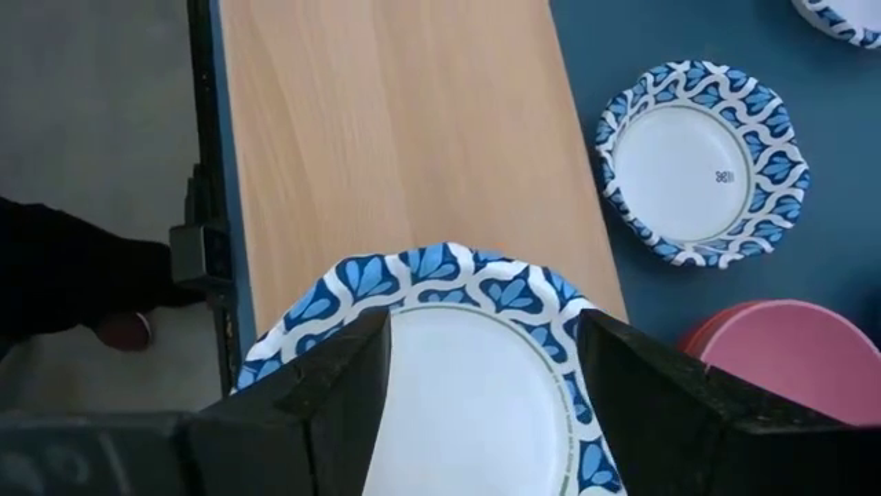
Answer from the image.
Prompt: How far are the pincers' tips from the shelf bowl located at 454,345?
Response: 11.4 cm

